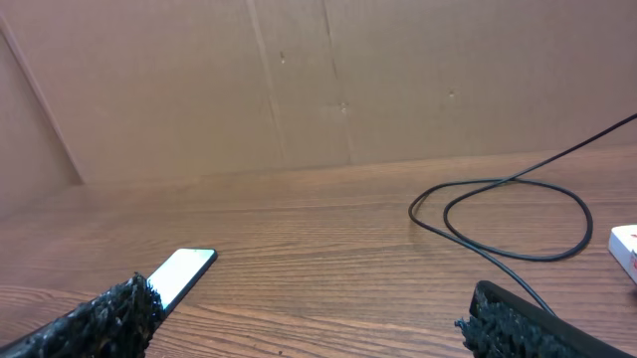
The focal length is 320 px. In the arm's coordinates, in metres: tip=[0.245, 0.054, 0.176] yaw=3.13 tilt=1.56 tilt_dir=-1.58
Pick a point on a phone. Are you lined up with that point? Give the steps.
Phone: pixel (173, 278)
Where the gripper would land if lowered vertically: below the image
Offset right in the image ≈ -0.232 m
Offset up in the image ≈ 0.252 m
Image right, in the arm's axes = (cos(yaw), sin(yaw)) = (cos(3.13), sin(3.13)) = (-1.000, 0.012)
Image up, in the arm's axes = (-sin(yaw), cos(yaw)) = (-0.012, -1.000)
Move = offset right × image right + offset up × image up = -0.232 × (-1.000, 0.012) + 0.252 × (-0.012, -1.000) = (0.229, -0.255) m
Target = tip + move = (0.245, 0.054) + (0.229, -0.255) = (0.474, -0.201) m
Length of the move = √(0.229² + (-0.255)²) = 0.343 m
Lined up (within 0.02 m)? 0.343 ≥ 0.02, so no
